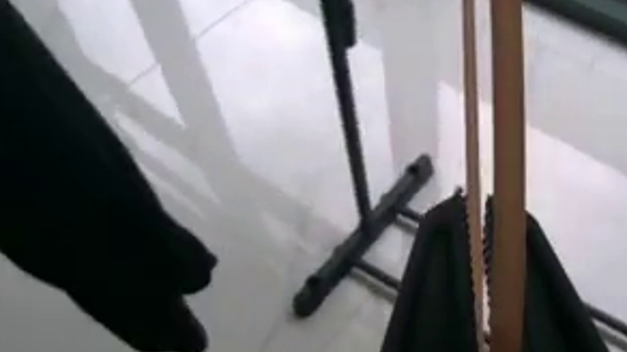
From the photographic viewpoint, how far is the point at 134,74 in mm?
1659

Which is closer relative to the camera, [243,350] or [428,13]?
[243,350]

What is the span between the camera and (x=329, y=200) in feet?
4.458

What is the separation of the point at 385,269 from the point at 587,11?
30.90 inches

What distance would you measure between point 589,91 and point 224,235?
2.671ft

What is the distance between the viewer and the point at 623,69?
4.795 ft

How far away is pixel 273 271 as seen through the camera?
1.277 meters

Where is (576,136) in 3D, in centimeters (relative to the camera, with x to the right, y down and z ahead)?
(53.4, -8.2, 137.0)

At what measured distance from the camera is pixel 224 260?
4.281ft

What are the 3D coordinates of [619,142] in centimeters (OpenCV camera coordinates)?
(61.5, -6.9, 134.2)

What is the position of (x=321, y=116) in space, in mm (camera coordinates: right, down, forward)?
(20, -121, 1497)

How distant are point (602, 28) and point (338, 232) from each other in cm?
78.1

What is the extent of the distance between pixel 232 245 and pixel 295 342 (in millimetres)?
239

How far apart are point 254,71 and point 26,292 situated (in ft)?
2.149

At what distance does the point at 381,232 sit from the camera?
1295mm

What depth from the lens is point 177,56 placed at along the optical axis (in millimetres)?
1678

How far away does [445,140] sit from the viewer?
1.412 meters

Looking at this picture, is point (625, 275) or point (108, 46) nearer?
point (625, 275)

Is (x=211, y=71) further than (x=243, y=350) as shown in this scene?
Yes

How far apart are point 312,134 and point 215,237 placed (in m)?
0.301

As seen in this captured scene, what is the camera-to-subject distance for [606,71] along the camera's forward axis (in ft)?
4.817
